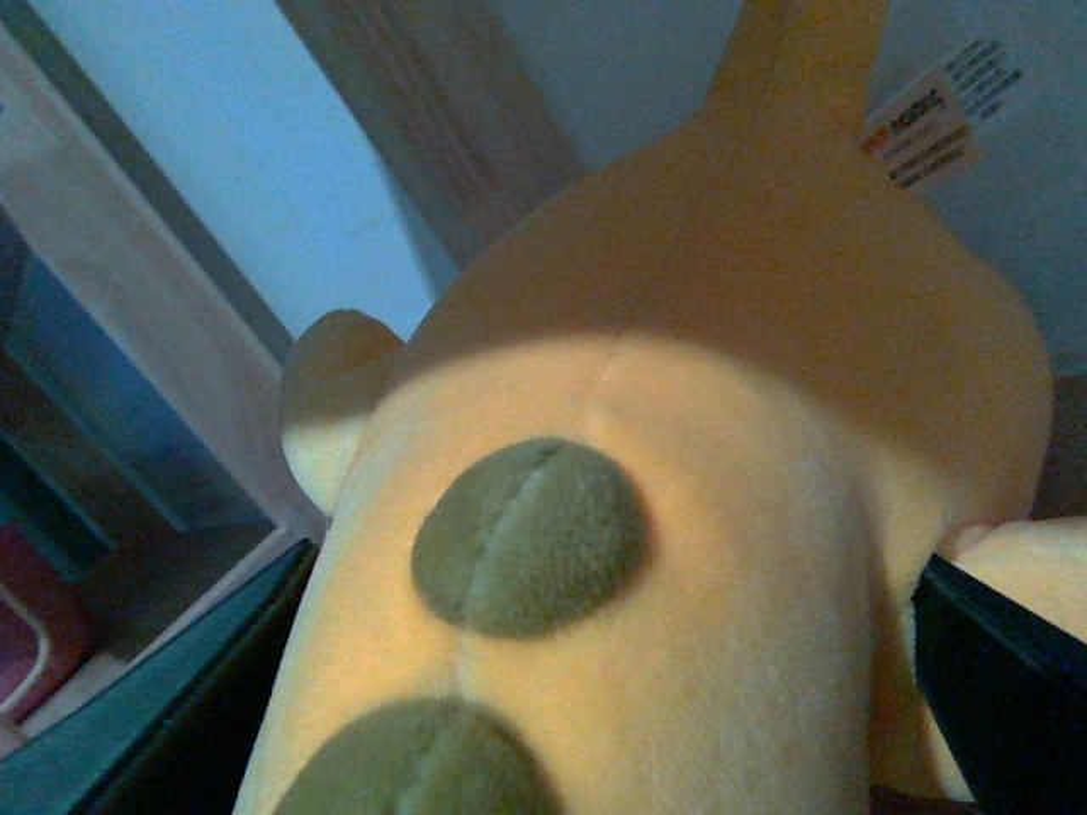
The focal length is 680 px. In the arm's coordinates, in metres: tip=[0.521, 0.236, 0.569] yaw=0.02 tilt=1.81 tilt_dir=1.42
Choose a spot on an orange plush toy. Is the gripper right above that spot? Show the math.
Orange plush toy: at (714, 425)
Going straight down, the gripper lands at: (596, 566)
Gap right in the picture ≈ 0.024 m
Gap up in the picture ≈ -0.021 m (measured parallel to the ground, though from here the point appears above the landing spot)
Picture right, in the arm's axes = (cos(yaw), sin(yaw)) = (cos(0.02), sin(0.02)) = (1.000, 0.020)
Picture up, in the arm's axes = (-sin(yaw), cos(yaw)) = (-0.020, 1.000)
Move = gap right × picture right + gap up × picture up = 0.024 × (1.000, 0.020) + (-0.021) × (-0.020, 1.000) = (0.024, -0.021) m
Target = tip + move = (0.521, 0.236) + (0.024, -0.021) = (0.545, 0.215) m
Distance to move = √(0.024² + (-0.021)²) = 0.032 m
Lined up (within 0.02 m)? 0.032 ≥ 0.02, so no
